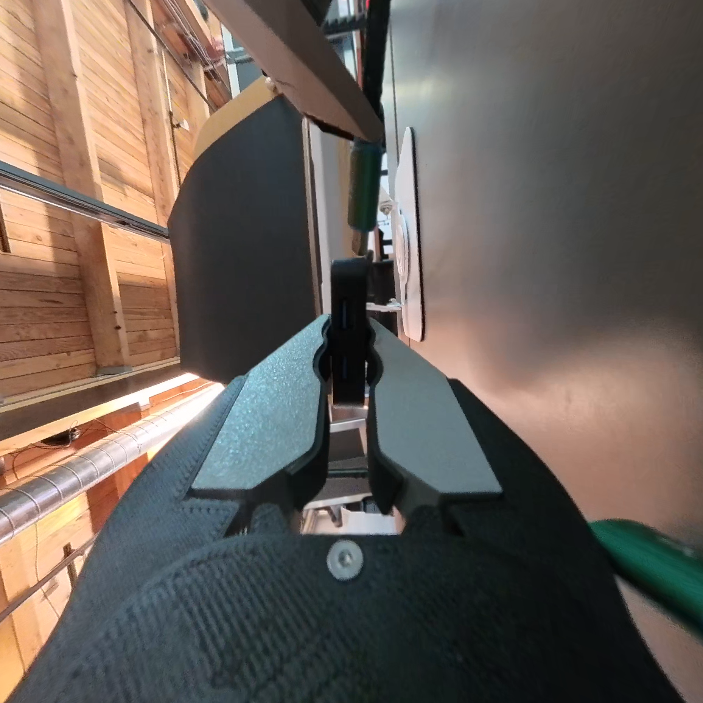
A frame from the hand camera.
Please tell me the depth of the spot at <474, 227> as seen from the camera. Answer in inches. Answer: 6.3 inches
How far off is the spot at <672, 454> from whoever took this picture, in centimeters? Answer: 6.2 centimeters
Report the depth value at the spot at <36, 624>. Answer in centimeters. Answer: 194.6 centimeters
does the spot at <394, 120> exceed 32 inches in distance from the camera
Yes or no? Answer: No
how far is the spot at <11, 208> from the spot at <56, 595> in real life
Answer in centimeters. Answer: 301.9 centimeters
